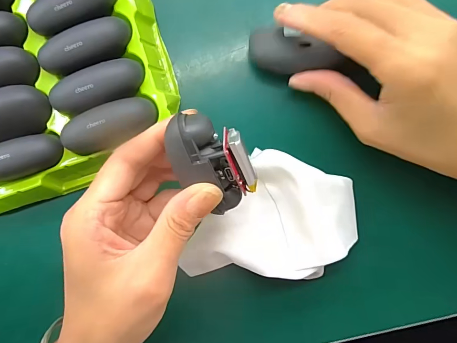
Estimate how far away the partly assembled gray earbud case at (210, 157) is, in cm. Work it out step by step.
Endpoints: (180, 112), (223, 214)
Physical size ≈ 5.9 cm
Apparent size = √((223 - 180)² + (214 - 112)²) = 111 px
Focal length ≈ 320 px
Depth = focal length · physical size / apparent size = 320 · 5.9 / 111 = 17.0 cm
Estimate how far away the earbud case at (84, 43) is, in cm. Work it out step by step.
Endpoints: (38, 61), (131, 29)
Physical size ≈ 6.6 cm
Apparent size = √((131 - 38)² + (61 - 29)²) = 98 px
Depth = focal length · physical size / apparent size = 320 · 6.6 / 98 = 21.6 cm
